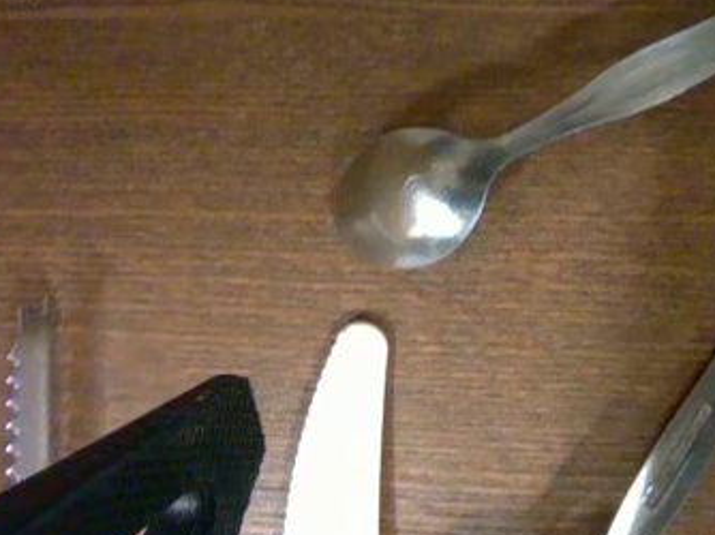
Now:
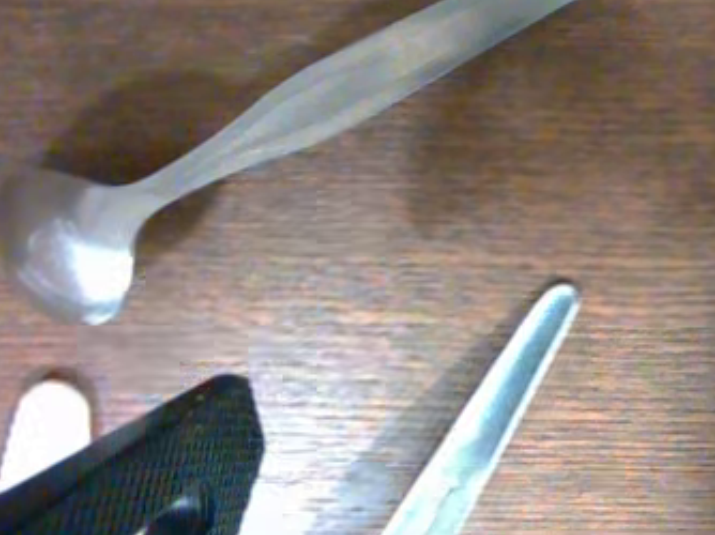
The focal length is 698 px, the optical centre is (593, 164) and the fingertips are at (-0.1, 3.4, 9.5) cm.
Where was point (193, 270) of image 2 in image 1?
[494, 227]
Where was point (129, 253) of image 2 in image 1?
[480, 199]
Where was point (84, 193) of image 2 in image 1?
[450, 146]
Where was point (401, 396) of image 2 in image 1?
[658, 340]
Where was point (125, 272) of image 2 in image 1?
[472, 217]
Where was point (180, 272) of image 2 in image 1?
[483, 229]
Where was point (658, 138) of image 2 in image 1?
out of view
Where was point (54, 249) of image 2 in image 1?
[404, 199]
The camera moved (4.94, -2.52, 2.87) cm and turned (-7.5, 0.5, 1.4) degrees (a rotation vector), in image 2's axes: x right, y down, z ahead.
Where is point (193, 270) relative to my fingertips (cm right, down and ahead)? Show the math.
Same point in image 1: (494, 227)
Lens distortion: small
Corrected for the turn = (494, 227) rotated by (7.5, -0.5, -1.4) degrees = (489, 138)
Disparity in x = 489 - 193 = 296 px
Pixels from centre = 489 - 593 = -104 px
Depth = (focal length * move right - pixels from centre * move ahead) / disparity = (698 * 4.94 - (-104) * 2.87) / 296 = (3448.12 - (-298.48)) / 296 = 3746.6 / 296 = 12.7 cm
Right of the camera = (x - centre x) * depth / focal length = (193 - 593) * 12.7 / 698 = -7.3 cm
Down from the camera = (y - centre y) * depth / focal length = (270 - 164) * 12.7 / 698 = 1.9 cm
From the fingertips = (right, down, depth) - fingertips = (-7.3, 1.9, 12.7) - (-0.1, 3.4, 9.5) = (-7.2, -1.5, 3.2) cm
Between the fingers? no
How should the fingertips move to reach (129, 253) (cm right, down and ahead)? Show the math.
Same point in image 1: (480, 199)
Lens distortion: small
Corrected for the turn = (480, 199) rotated by (7.5, -0.5, -1.4) degrees = (473, 110)
Disparity in x = 473 - 129 = 344 px
Pixels from centre = 473 - 593 = -120 px
Depth = (focal length * move right - pixels from centre * move ahead) / disparity = (698 * 4.94 - (-120) * 2.87) / 344 = (3448.12 - (-344.4)) / 344 = 3792.52 / 344 = 11.0 cm
Right of the camera = (x - centre x) * depth / focal length = (129 - 593) * 11.0 / 698 = -7.3 cm
Down from the camera = (y - centre y) * depth / focal length = (253 - 164) * 11.0 / 698 = 1.4 cm
From the fingertips = (right, down, depth) - fingertips = (-7.3, 1.4, 11.0) - (-0.1, 3.4, 9.5) = (-7.2, -2.0, 1.5) cm
Between the fingers? no
